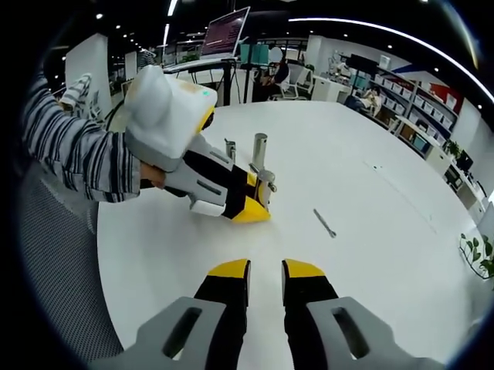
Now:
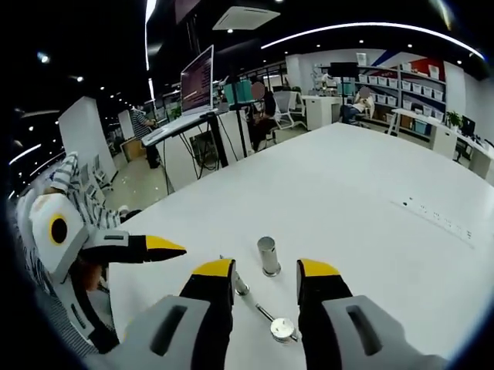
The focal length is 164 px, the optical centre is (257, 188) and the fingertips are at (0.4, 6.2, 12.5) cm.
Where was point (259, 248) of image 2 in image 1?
[256, 138]
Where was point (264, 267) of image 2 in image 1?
[251, 164]
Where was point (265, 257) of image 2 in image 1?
[258, 148]
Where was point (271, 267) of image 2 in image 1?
[257, 165]
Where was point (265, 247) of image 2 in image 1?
[260, 137]
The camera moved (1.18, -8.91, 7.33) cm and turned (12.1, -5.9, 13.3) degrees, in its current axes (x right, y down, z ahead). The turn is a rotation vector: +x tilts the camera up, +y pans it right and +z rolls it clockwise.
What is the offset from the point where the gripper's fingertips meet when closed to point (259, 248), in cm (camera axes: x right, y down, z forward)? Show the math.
In image 1: (256, 138)
Lens distortion: too large to triangulate
Estimated depth ≈ 16.8 cm
Right of the camera ≈ 0.3 cm
Down from the camera ≈ 6.5 cm
Offset = (right, down, depth) - fingertips = (0.3, 6.5, 16.8) - (0.4, 6.2, 12.5) = (-0.1, 0.3, 4.3) cm
Between the fingers? no
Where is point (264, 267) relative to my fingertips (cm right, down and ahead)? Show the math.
In image 1: (251, 164)
Lens distortion: too large to triangulate
Estimated depth ≈ 19.4 cm
Right of the camera ≈ 0.9 cm
Down from the camera ≈ 10.3 cm
Offset = (right, down, depth) - fingertips = (0.9, 10.3, 19.4) - (0.4, 6.2, 12.5) = (0.5, 4.1, 6.9) cm
Between the fingers? no
